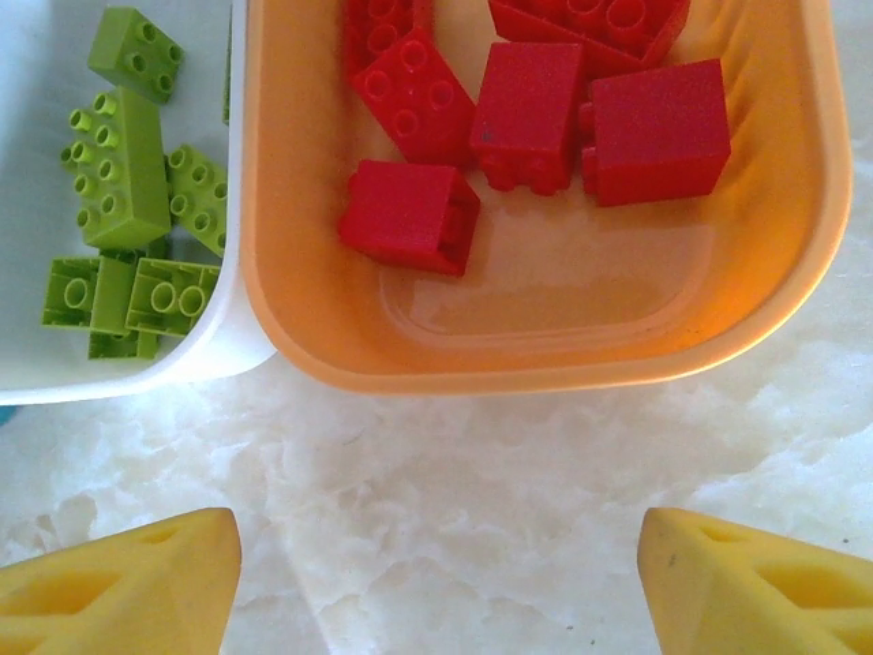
<question>Can you confirm the white container at (47, 81) lies to the right of the end effector? True or false?</question>
<answer>false</answer>
<question>how should u move the fingers to reach the lime green lego at (134, 55) (side, height, depth)
In millimetres, please. A rough figure will do.</question>
<answer>142 mm left, 82 mm up and 214 mm forward in the hand's frame.</answer>
<question>would 200 mm of forward travel leave the gripper short of the red lego at (656, 126)
True or false?</question>
<answer>false</answer>
<question>If the gripper were to line up with the red lego at (656, 126), would it shift left or right?</question>
<answer>I'm going with right.</answer>
<question>What translation, sideways and vertical only, points the jaws at the small green brick at (198, 180)? In millimetres, please. A rough figure will do.</question>
<answer>Translate 105 mm left and 31 mm up.</answer>
<question>how far away is the small green brick at (198, 180) from the camera in this shot
In millimetres, please. A rough figure will do.</question>
<answer>235 mm or so.</answer>
<question>In the tool frame, where vertically is the red lego at (656, 126) compared with the gripper's line of pointing? In millimetres, please. A rough figure will do.</question>
<answer>Offset is 58 mm up.</answer>
<question>If the gripper moves 400 mm in the direction it points, is it still short of the white container at (47, 81), or not? True or false?</question>
<answer>false</answer>
